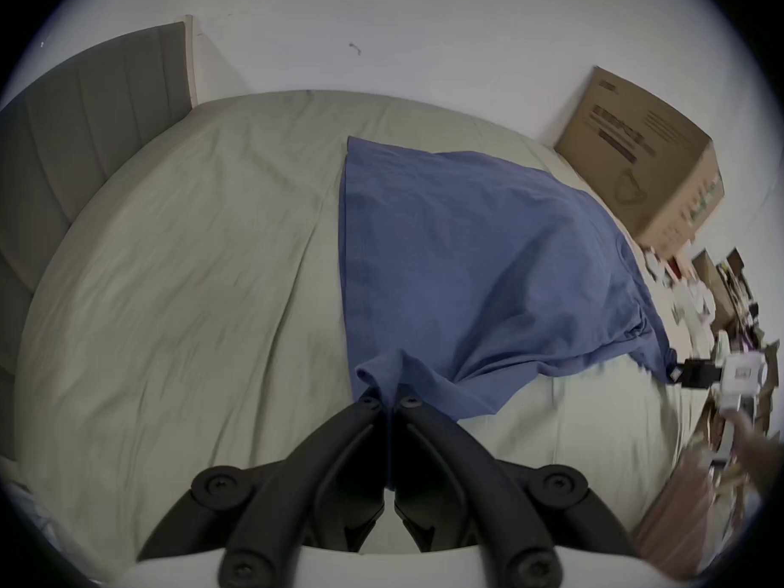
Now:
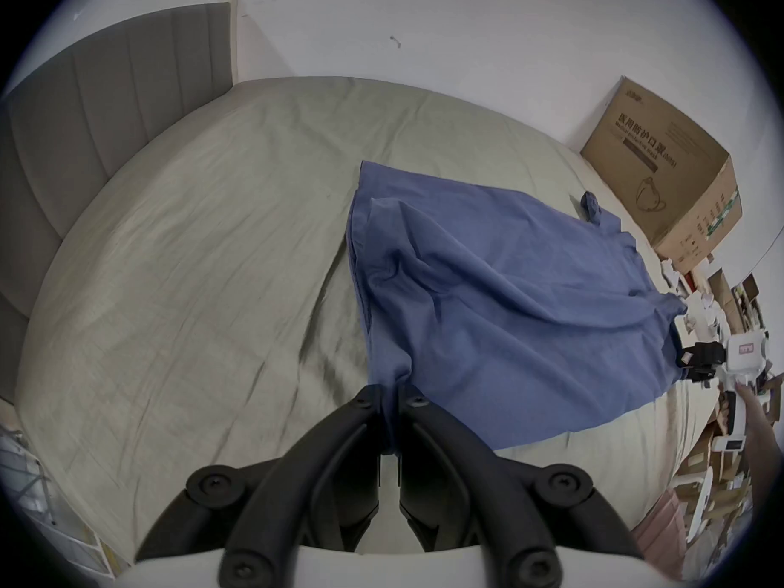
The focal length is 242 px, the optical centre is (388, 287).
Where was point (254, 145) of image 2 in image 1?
[201, 181]
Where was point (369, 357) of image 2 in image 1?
hidden
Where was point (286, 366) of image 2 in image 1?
[243, 446]
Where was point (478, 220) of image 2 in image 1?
[446, 248]
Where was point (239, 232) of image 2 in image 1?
[184, 292]
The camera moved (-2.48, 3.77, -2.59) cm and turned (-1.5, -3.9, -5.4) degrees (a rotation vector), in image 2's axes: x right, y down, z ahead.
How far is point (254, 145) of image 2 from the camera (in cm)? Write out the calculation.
Same point in image 1: (201, 181)
Lens distortion: too large to triangulate
Depth ≈ 29.6 cm
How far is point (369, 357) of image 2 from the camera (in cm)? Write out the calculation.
Same point in image 1: hidden, so can't triangulate
Depth ≈ 16.0 cm
